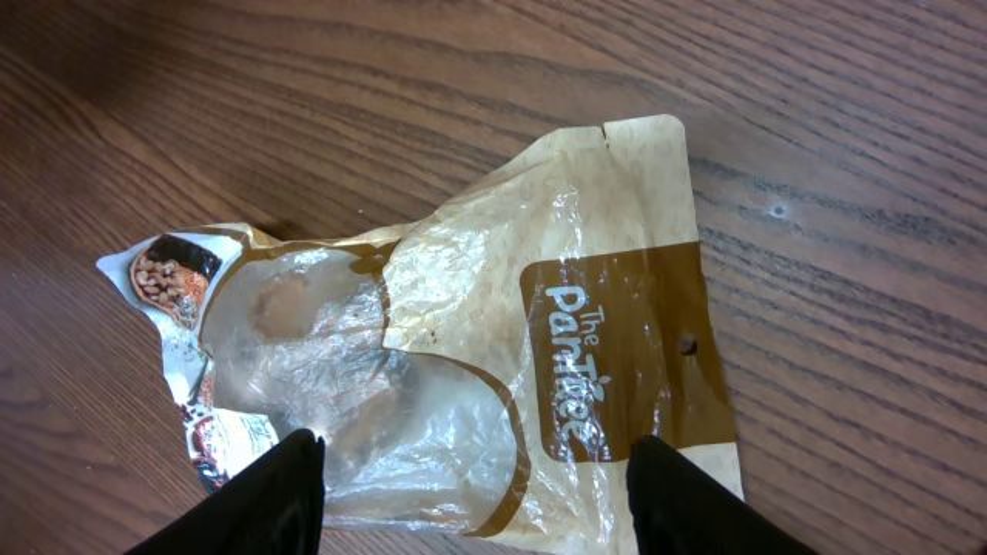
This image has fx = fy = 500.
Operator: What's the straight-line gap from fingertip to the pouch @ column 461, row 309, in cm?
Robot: ~7.1 cm
